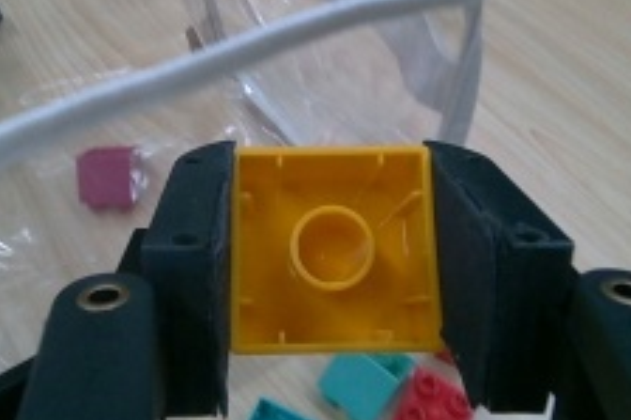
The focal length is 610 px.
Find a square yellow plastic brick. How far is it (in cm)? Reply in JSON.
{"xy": [330, 207], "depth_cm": 9.5}
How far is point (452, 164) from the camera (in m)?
0.093
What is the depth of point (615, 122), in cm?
39.3
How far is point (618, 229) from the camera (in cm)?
34.8
